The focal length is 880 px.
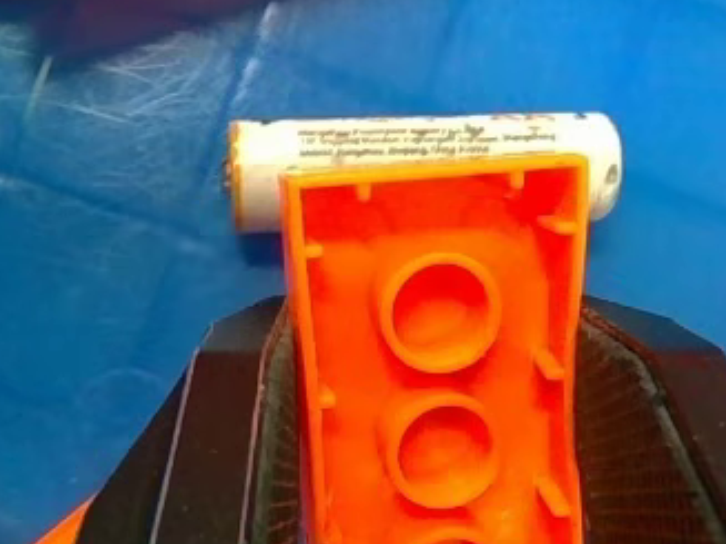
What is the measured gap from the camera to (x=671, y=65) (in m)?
0.13

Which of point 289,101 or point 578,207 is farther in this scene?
point 289,101

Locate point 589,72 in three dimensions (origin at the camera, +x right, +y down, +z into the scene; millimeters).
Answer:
(33, -29, 131)

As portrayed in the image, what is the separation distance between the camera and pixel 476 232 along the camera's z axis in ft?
0.30

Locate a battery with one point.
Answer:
(418,136)

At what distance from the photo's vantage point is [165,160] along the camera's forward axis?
0.12 m

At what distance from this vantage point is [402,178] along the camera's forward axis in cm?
8.8

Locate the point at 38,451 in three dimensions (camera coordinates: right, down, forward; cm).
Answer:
(-4.1, 2.3, 10.9)

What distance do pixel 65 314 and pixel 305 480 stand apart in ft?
0.14

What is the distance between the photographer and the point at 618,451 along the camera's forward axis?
0.08 m

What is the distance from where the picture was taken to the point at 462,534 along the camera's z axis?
9.1 centimetres

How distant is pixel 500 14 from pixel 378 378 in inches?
2.52

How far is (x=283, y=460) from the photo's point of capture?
0.250ft

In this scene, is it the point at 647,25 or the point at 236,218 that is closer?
the point at 236,218

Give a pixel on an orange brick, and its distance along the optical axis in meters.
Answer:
(438, 429), 0.092 meters

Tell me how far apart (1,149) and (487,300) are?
0.07m

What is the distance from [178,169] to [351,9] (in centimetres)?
3.3

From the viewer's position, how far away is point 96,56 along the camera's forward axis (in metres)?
0.11

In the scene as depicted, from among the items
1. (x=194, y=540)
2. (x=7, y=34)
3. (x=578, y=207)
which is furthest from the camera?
(x=7, y=34)
